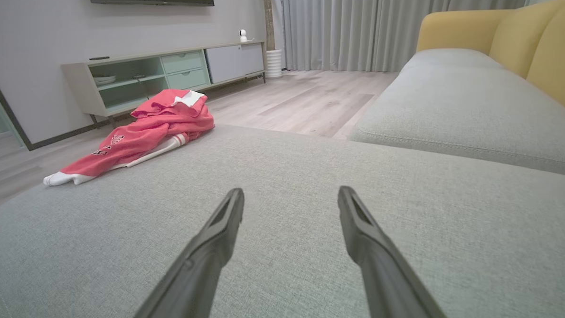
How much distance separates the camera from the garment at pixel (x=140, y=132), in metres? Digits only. 0.421
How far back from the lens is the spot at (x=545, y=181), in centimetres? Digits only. 27.6
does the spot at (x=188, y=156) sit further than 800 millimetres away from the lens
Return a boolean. False
